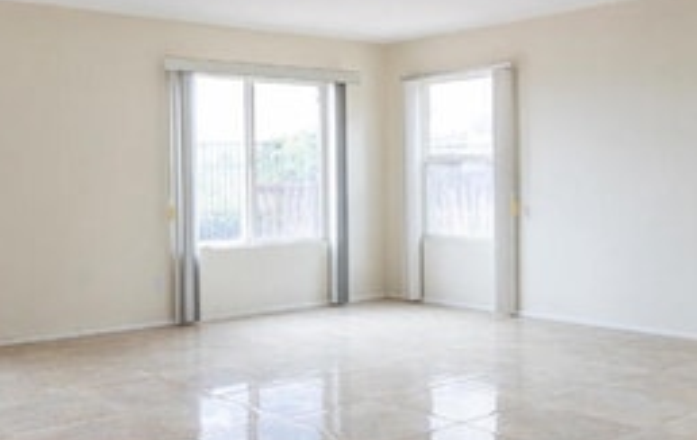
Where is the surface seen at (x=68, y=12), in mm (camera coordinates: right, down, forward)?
(-2122, -1592, 6080)

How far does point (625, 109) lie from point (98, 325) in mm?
4353

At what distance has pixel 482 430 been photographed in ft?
14.0

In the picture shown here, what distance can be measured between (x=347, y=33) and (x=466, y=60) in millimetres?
1080

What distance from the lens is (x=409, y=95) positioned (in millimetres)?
8395

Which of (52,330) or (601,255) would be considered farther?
(601,255)

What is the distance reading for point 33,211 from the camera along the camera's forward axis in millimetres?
5933

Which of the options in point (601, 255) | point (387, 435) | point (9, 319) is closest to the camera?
point (387, 435)

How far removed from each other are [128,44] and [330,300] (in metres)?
3.13

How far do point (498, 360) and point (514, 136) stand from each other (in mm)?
2402

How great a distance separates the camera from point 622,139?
6977mm

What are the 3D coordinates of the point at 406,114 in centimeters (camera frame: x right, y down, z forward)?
(51, -103, 843)

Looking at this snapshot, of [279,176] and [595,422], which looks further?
[279,176]

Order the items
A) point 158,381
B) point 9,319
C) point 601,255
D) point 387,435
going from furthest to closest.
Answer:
point 601,255 > point 9,319 > point 158,381 > point 387,435

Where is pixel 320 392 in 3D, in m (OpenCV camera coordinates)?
(-0.19, 0.98, 4.87)

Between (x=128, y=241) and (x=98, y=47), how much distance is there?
1.56 metres

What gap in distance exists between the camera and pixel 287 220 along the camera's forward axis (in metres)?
7.89

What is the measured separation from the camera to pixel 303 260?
792 cm

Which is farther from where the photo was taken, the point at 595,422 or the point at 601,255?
the point at 601,255

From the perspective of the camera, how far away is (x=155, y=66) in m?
6.65

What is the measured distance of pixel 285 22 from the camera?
7.18 m

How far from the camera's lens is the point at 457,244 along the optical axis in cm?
814

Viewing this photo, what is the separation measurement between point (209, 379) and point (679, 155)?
382cm
